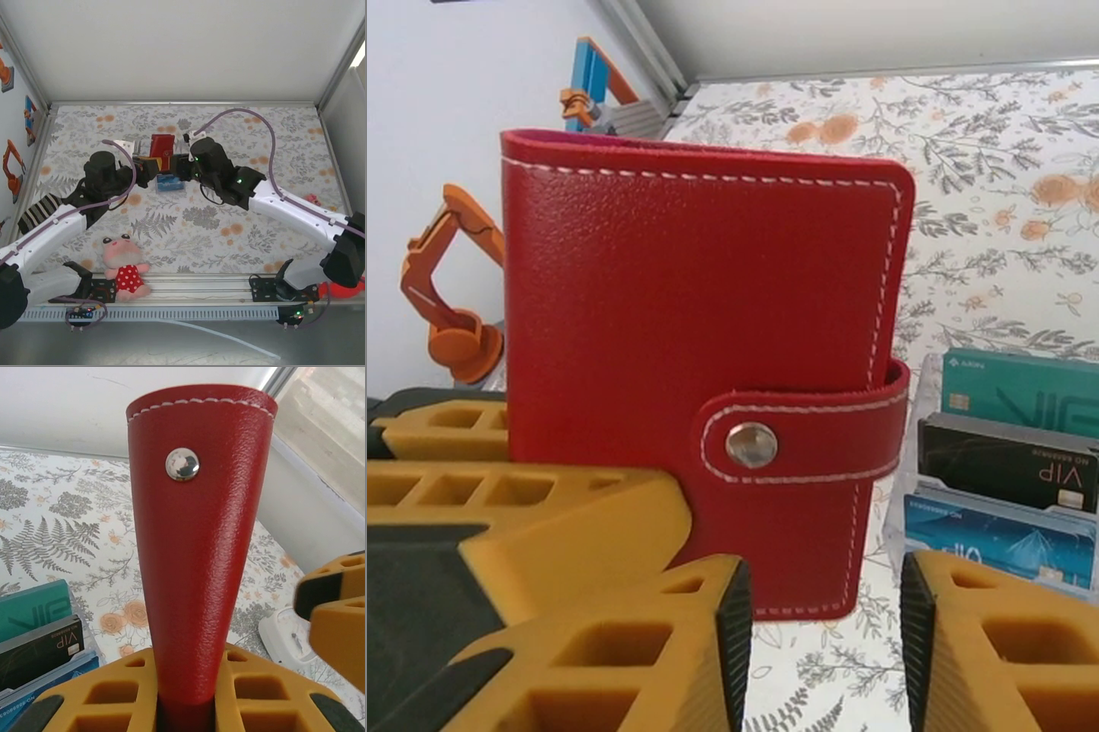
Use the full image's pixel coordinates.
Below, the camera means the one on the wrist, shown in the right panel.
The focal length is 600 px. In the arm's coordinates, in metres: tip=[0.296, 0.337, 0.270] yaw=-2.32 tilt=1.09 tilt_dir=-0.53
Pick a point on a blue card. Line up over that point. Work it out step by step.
Blue card: at (997, 542)
Spot straight below the gripper: (1030, 700)
Error right in the picture ≈ 0.002 m
Error up in the picture ≈ 0.066 m
Picture right, in the arm's axes = (cos(yaw), sin(yaw)) = (cos(-2.32), sin(-2.32)) = (-0.681, -0.732)
Picture up, in the arm's axes = (-sin(yaw), cos(yaw)) = (0.732, -0.681)
Move = error right × picture right + error up × picture up = 0.002 × (-0.681, -0.732) + 0.066 × (0.732, -0.681) = (0.047, -0.046) m
Target = tip + move = (0.296, 0.337) + (0.047, -0.046) = (0.343, 0.291) m
Length of the move = √(0.047² + (-0.046)²) = 0.066 m
Lined up already (within 0.02 m)? 0.066 ≥ 0.02, so no
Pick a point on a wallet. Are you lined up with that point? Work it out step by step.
Wallet: at (685, 351)
Spot straight below the gripper: (1030, 700)
Error right in the picture ≈ -0.020 m
Error up in the picture ≈ 0.040 m
Picture right, in the arm's axes = (cos(yaw), sin(yaw)) = (cos(-2.32), sin(-2.32)) = (-0.681, -0.732)
Picture up, in the arm's axes = (-sin(yaw), cos(yaw)) = (0.732, -0.681)
Move = error right × picture right + error up × picture up = -0.020 × (-0.681, -0.732) + 0.040 × (0.732, -0.681) = (0.043, -0.013) m
Target = tip + move = (0.296, 0.337) + (0.043, -0.013) = (0.339, 0.324) m
Length of the move = √(0.043² + (-0.013)²) = 0.045 m
Lined up (within 0.02 m)? 0.045 ≥ 0.02, so no
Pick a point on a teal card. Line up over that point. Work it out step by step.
Teal card: at (1032, 400)
Spot straight below the gripper: (1030, 700)
Error right in the picture ≈ 0.032 m
Error up in the picture ≈ 0.128 m
Picture right, in the arm's axes = (cos(yaw), sin(yaw)) = (cos(-2.32), sin(-2.32)) = (-0.681, -0.732)
Picture up, in the arm's axes = (-sin(yaw), cos(yaw)) = (0.732, -0.681)
Move = error right × picture right + error up × picture up = 0.032 × (-0.681, -0.732) + 0.128 × (0.732, -0.681) = (0.072, -0.111) m
Target = tip + move = (0.296, 0.337) + (0.072, -0.111) = (0.368, 0.226) m
Length of the move = √(0.072² + (-0.111)²) = 0.132 m
Lined up already (within 0.02 m)? 0.132 ≥ 0.02, so no
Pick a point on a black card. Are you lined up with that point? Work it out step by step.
Black card: at (1004, 458)
Spot straight below the gripper: (1030, 700)
Error right in the picture ≈ 0.013 m (measured in the arm's xy plane; from this camera angle, the point appears left of the landing spot)
Error up in the picture ≈ 0.102 m
Picture right, in the arm's axes = (cos(yaw), sin(yaw)) = (cos(-2.32), sin(-2.32)) = (-0.681, -0.732)
Picture up, in the arm's axes = (-sin(yaw), cos(yaw)) = (0.732, -0.681)
Move = error right × picture right + error up × picture up = 0.013 × (-0.681, -0.732) + 0.102 × (0.732, -0.681) = (0.066, -0.079) m
Target = tip + move = (0.296, 0.337) + (0.066, -0.079) = (0.362, 0.258) m
Length of the move = √(0.066² + (-0.079)²) = 0.103 m
Lined up (within 0.02 m)? 0.103 ≥ 0.02, so no
